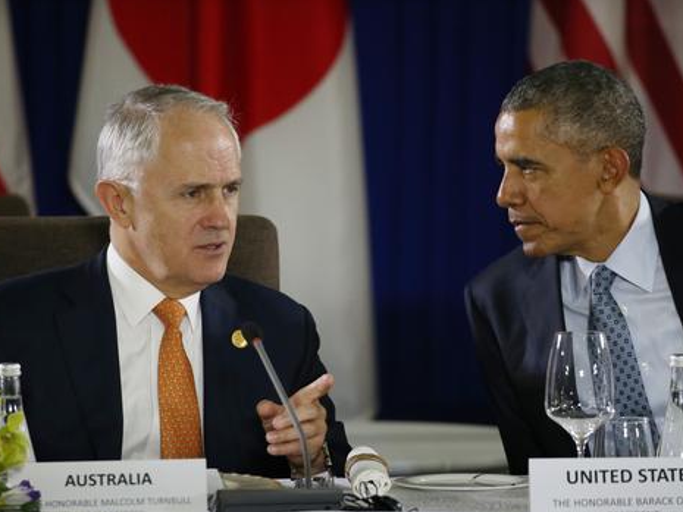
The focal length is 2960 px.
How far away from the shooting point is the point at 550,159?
6754 millimetres

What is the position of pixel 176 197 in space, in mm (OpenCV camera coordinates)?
(-343, -123, 6183)

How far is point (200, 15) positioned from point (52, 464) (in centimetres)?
546

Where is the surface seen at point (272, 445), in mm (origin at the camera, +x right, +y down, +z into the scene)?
(-129, 353, 5521)

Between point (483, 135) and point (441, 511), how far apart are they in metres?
5.28

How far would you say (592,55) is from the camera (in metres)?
9.70

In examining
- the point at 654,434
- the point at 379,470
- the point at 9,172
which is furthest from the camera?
the point at 9,172

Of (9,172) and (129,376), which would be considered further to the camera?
(9,172)

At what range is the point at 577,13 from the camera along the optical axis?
31.9ft

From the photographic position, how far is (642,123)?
22.9ft

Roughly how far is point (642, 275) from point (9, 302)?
1.50 meters

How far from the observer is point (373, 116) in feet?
32.3

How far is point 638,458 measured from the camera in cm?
426

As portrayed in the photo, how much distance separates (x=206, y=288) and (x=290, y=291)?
11.5 feet

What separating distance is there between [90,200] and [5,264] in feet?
9.36

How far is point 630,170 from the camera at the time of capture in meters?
6.89

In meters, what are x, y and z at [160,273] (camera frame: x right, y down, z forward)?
(-0.38, 0.04, 6.16)

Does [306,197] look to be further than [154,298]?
Yes

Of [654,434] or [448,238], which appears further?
[448,238]

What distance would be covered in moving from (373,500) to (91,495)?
452 mm

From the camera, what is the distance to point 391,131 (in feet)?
32.4

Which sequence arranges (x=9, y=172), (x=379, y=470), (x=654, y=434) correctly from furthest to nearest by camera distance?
(x=9, y=172), (x=654, y=434), (x=379, y=470)

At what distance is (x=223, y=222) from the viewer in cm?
615
